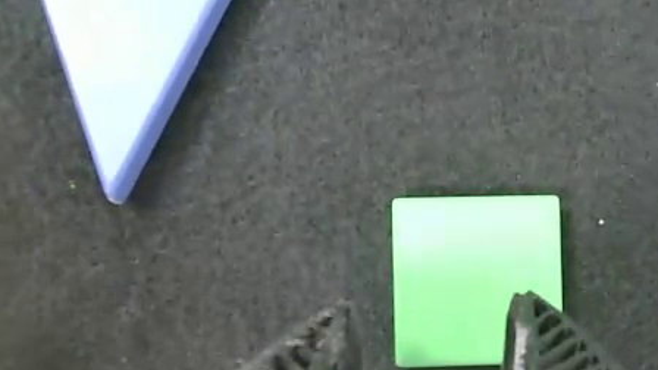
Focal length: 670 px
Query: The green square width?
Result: 3.6 cm wide.
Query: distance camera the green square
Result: Maybe 14.0 cm.
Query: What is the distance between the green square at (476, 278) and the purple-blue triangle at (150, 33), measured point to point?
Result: 8.6 cm or so.
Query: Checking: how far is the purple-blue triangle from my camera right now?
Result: That's 14.1 cm.
